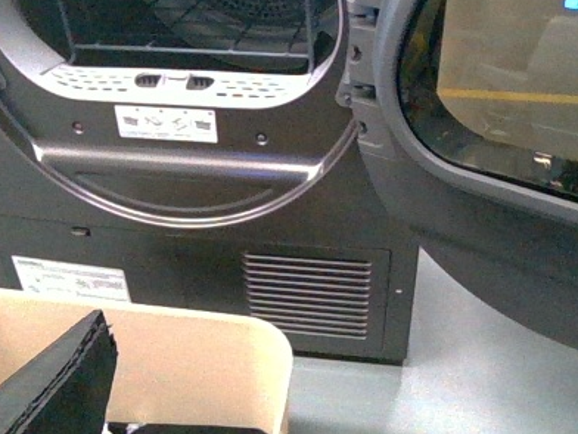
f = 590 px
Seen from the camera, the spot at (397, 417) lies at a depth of 72 cm.
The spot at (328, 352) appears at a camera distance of 77 cm.
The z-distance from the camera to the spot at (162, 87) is 65 cm.
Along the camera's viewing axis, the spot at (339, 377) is 77 cm out.
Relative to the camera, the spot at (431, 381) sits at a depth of 76 cm.
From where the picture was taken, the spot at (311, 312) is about 73 cm away.
